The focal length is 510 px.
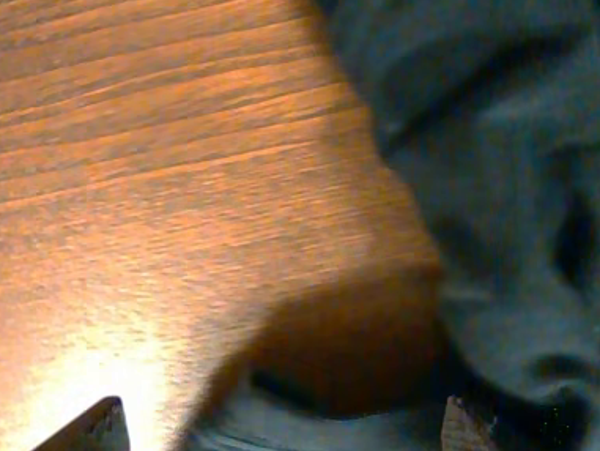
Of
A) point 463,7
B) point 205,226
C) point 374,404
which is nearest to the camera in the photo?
point 463,7

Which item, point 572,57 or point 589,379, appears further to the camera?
point 589,379

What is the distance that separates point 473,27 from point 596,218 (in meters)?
0.062

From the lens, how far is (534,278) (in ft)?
0.466

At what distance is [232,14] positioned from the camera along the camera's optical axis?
128 mm

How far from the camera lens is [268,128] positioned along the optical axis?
0.453 ft

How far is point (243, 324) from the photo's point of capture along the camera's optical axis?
0.525ft

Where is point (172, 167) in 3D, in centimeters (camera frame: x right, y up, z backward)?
(-3.6, 1.6, -14.2)

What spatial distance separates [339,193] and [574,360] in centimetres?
8.7

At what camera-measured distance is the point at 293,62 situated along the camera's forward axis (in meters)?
0.132

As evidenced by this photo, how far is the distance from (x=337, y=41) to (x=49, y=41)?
7.4 centimetres

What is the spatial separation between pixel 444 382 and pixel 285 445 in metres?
0.056

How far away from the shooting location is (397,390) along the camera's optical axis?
0.167m

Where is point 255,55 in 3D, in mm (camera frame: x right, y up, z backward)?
(-11, 43, -131)

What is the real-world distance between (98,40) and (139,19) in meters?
0.012

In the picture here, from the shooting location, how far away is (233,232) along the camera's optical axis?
149mm

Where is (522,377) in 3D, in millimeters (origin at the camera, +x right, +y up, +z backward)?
(67, -46, -154)

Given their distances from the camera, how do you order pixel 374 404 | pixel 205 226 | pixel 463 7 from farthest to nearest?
pixel 374 404 > pixel 205 226 > pixel 463 7

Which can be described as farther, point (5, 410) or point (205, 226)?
point (5, 410)

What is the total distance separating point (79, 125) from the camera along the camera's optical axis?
0.138 metres

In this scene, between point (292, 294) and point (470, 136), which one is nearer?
point (470, 136)

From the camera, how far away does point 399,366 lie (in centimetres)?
16.4

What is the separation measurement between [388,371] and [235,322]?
0.170ft
